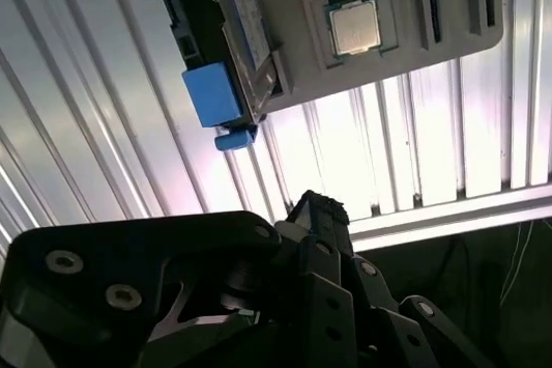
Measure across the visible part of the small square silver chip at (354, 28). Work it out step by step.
True span ≈ 3.3 cm
Endpoints: (332, 31), (378, 25)
Span in the image = √((378 − 332)² + (31 − 25)²) = 46 px
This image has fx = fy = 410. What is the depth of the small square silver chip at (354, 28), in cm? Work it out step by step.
Distance from the camera = focal length × true span / span in the image = 410 × 3.3 / 46 = 29.4 cm
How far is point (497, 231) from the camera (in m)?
1.328
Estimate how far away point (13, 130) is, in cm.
37.1
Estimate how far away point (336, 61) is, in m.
0.312
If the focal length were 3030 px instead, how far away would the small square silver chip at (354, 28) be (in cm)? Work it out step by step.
Distance from the camera = focal length × true span / span in the image = 3030 × 3.3 / 46 = 217.4 cm
